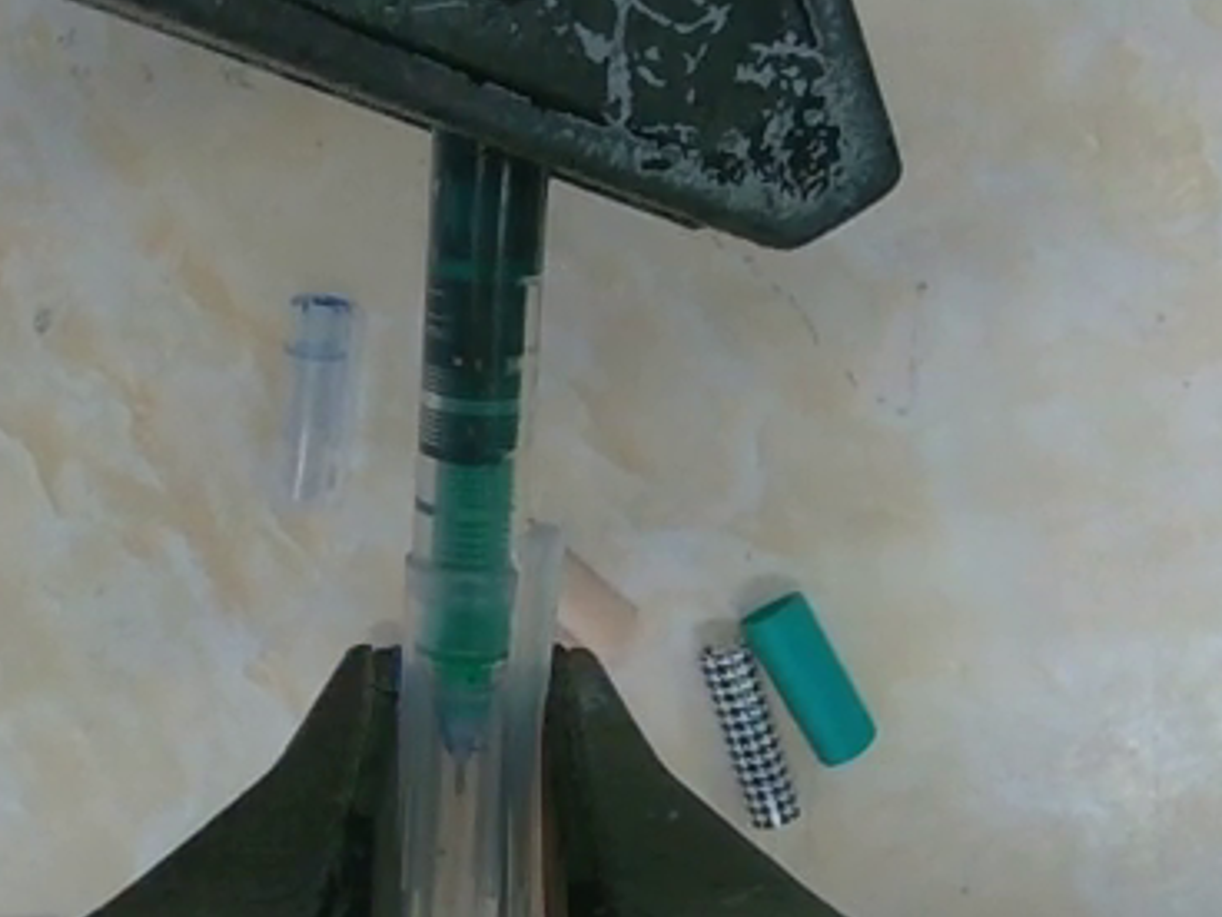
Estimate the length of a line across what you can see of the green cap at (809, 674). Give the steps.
Physical span: about 3.1 cm
Opposite edges: (768, 605), (856, 754)
Span in pixels = sqrt((856 - 768)^2 + (754 - 605)^2) = 173 px
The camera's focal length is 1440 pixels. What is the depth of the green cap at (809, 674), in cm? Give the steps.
Distance from the camera = focal length * physical span / span in pixels = 1440 * 3.1 / 173 = 25.8 cm
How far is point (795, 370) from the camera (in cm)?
25.4
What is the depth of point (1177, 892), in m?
0.252
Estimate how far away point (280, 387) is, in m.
0.289
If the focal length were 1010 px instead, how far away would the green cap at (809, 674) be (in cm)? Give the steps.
Distance from the camera = focal length * physical span / span in pixels = 1010 * 3.1 / 173 = 18.1 cm
